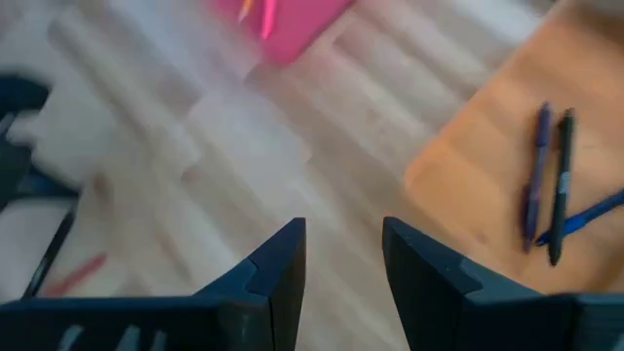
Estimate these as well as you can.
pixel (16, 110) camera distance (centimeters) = 26.0
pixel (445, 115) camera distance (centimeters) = 31.2
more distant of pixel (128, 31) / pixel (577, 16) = pixel (128, 31)
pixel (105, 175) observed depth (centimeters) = 34.9
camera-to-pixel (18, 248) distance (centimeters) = 34.7
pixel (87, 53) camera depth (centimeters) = 38.1
